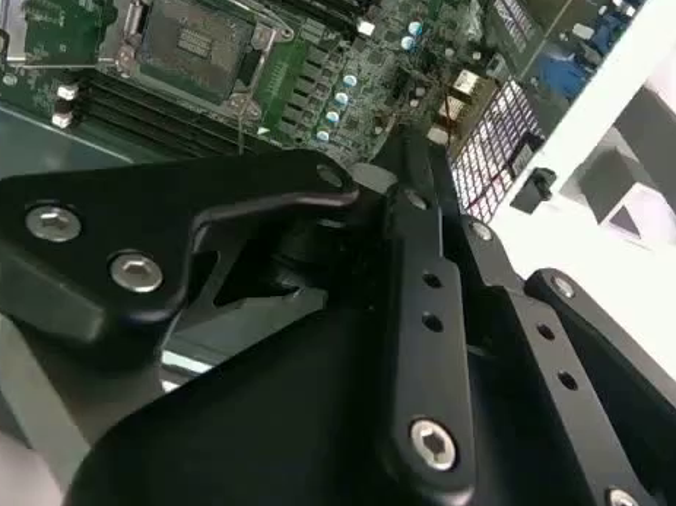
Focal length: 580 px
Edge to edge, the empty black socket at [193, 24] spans 0.058 metres.
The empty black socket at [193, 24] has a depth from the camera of 0.334 metres.
